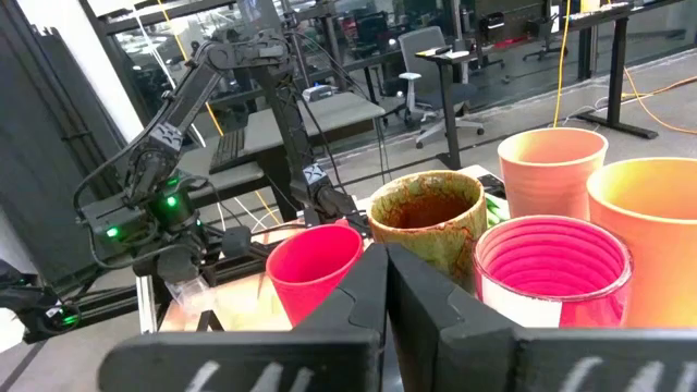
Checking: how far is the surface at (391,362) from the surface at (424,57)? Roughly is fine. 269 cm
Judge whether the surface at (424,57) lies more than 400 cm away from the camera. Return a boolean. false
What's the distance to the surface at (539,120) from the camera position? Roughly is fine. 340 cm
